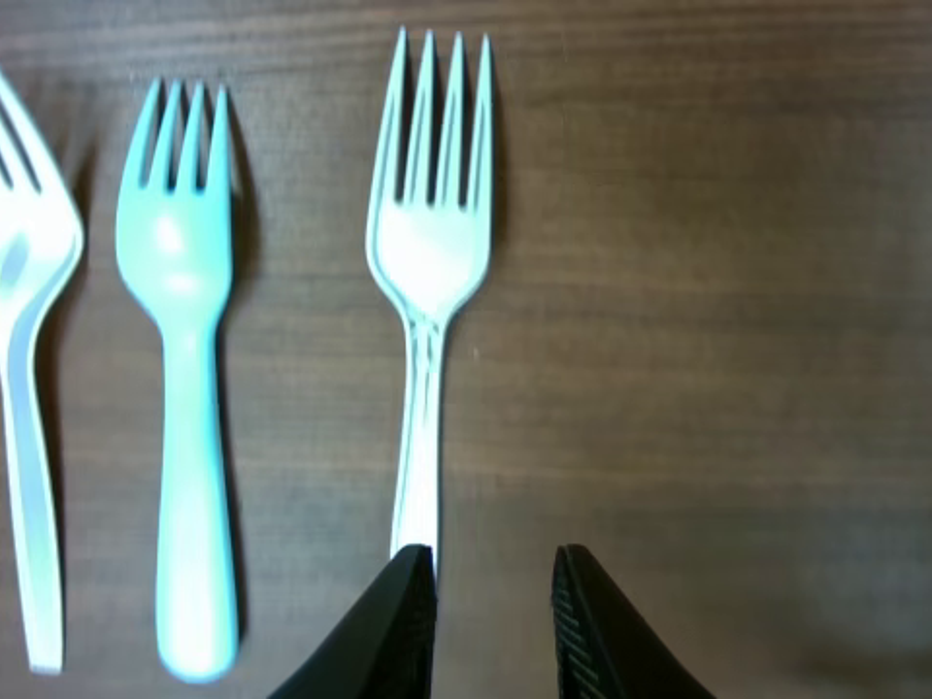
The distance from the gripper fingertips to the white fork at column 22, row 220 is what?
13.8 cm
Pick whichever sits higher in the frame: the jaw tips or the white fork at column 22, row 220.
the white fork at column 22, row 220
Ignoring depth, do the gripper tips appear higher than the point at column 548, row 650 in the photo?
yes
